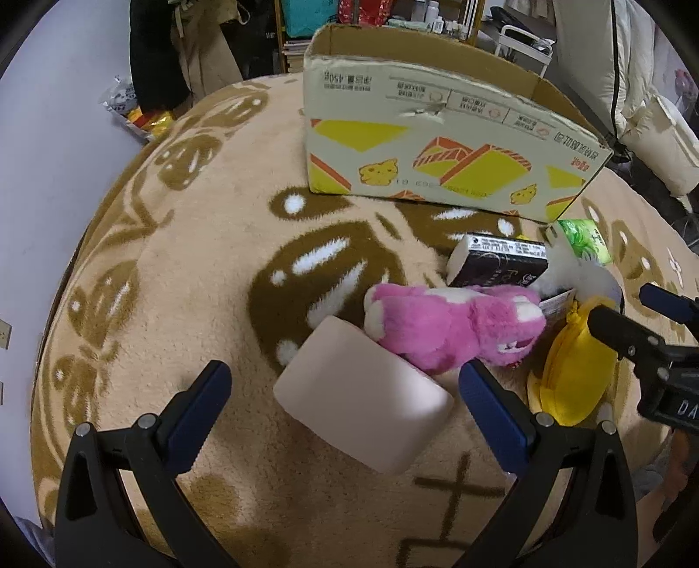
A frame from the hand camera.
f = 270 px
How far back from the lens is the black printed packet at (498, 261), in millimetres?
148 mm.
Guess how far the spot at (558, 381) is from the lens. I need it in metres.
Maybe 0.119 m.
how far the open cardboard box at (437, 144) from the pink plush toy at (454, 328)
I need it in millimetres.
I get 116 mm.
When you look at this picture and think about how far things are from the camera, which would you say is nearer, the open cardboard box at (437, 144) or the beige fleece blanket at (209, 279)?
the open cardboard box
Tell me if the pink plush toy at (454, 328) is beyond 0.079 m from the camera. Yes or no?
Yes
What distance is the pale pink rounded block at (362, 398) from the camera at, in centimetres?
Somewhere near 11.0 cm.
